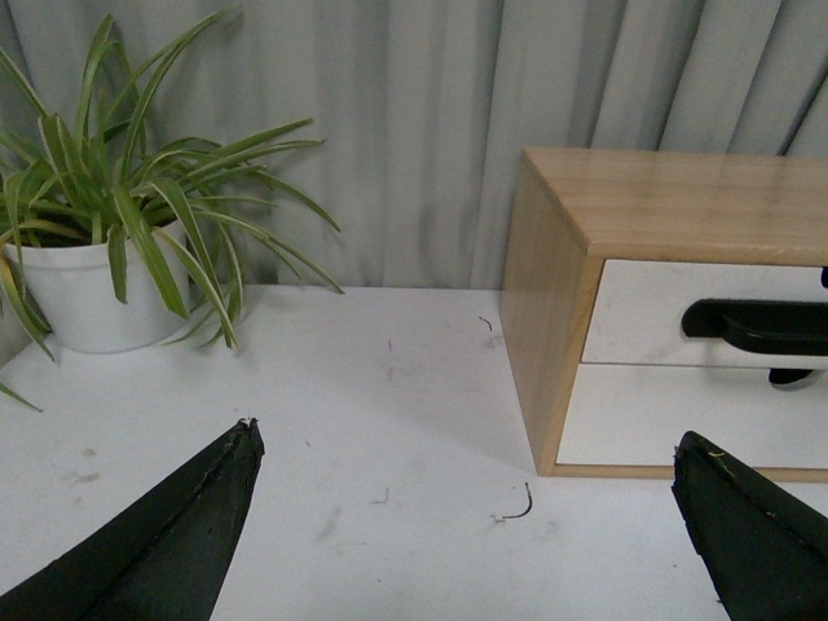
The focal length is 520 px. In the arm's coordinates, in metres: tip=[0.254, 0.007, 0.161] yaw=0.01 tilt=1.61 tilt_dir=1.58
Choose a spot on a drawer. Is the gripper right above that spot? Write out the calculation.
Drawer: pixel (647, 312)
Going straight down, the gripper lands: below the picture
Offset right in the picture ≈ 0.148 m
Offset up in the picture ≈ 0.220 m
Picture right, in the arm's axes = (cos(yaw), sin(yaw)) = (cos(0.01), sin(0.01)) = (1.000, 0.010)
Picture up, in the arm's axes = (-sin(yaw), cos(yaw)) = (-0.010, 1.000)
Move = offset right * picture right + offset up * picture up = 0.148 * (1.000, 0.010) + 0.220 * (-0.010, 1.000) = (0.146, 0.221) m
New position = tip + move = (0.254, 0.007) + (0.146, 0.221) = (0.400, 0.228) m
Length of the move = sqrt(0.146^2 + 0.221^2) = 0.265 m
Lined up (within 0.02 m)? 0.265 >= 0.02, so no
